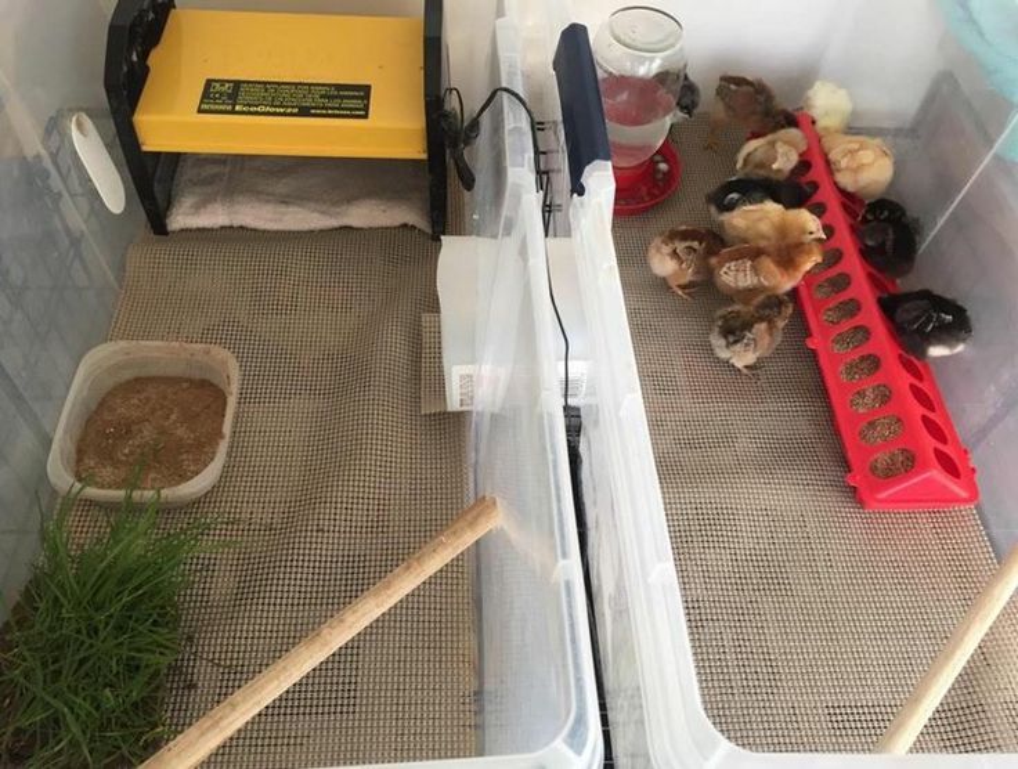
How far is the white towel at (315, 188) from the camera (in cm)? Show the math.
Endpoints: (172, 193), (428, 193)
Real size ≈ 38.3 cm
Size in pixels = 428 - 172 = 256 px
Focal length ≈ 910 px
Depth = focal length × real size / size in pixels = 910 × 38.3 / 256 = 136.1 cm
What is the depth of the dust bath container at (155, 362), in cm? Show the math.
Endpoints: (57, 422), (234, 422)
Real size ≈ 22.5 cm
Size in pixels = 234 - 57 = 177 px
Depth = focal length × real size / size in pixels = 910 × 22.5 / 177 = 115.7 cm
